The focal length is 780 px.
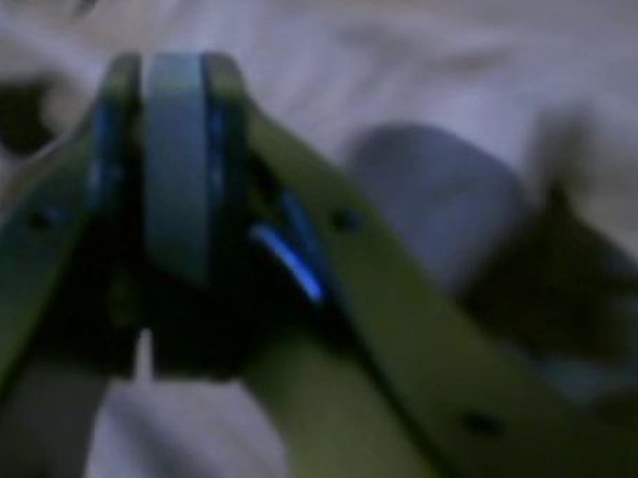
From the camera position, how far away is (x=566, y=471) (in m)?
0.061

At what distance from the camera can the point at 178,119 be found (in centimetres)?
9.3

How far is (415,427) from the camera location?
0.211 ft

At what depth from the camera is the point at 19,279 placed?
0.074m

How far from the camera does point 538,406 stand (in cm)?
6.8

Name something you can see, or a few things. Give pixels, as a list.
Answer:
- wrinkled brown fabric [552, 4]

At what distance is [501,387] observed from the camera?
6.9 centimetres
